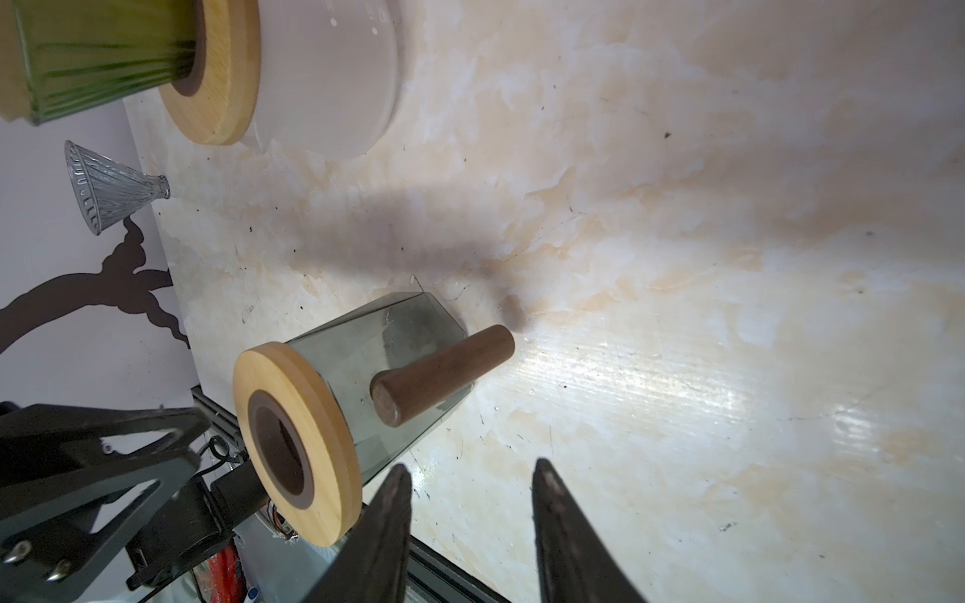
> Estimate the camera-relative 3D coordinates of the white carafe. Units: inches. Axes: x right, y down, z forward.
-2.9, -3.9, 6.7
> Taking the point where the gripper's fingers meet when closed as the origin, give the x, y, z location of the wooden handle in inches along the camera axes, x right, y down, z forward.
-0.4, -0.6, 2.1
